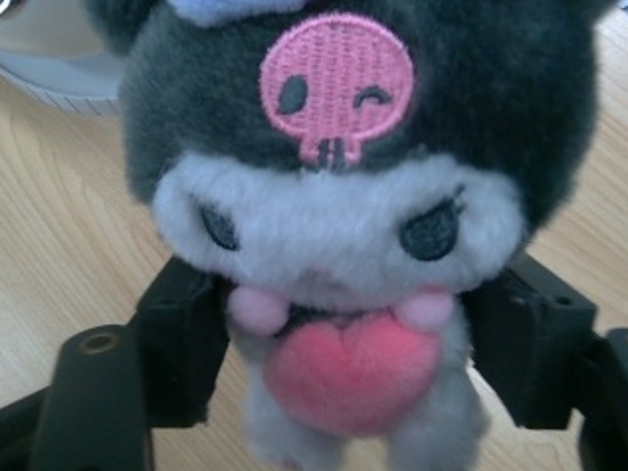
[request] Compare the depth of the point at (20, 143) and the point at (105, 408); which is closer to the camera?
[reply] point at (105, 408)
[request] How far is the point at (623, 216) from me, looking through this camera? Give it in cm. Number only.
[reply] 21.8
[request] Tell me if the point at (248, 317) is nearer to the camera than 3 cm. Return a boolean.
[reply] False
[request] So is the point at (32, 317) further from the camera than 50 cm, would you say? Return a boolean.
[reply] False
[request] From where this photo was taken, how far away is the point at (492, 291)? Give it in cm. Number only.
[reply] 8.0
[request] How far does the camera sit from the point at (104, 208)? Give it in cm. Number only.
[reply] 20.6
